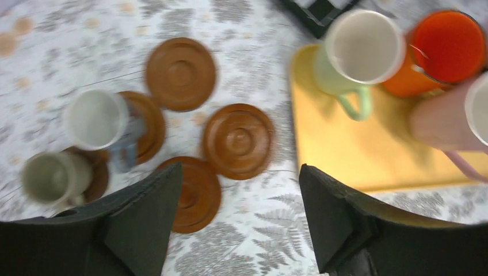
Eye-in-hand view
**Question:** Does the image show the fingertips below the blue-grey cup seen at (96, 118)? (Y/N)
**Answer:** Y.

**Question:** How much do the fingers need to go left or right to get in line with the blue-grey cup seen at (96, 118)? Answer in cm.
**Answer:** Left by 18.5 cm.

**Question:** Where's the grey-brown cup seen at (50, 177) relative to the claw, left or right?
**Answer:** Left.

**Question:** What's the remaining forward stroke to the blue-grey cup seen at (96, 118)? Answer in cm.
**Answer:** 13.8 cm.

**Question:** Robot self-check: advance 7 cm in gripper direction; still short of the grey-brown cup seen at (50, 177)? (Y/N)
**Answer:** Y.

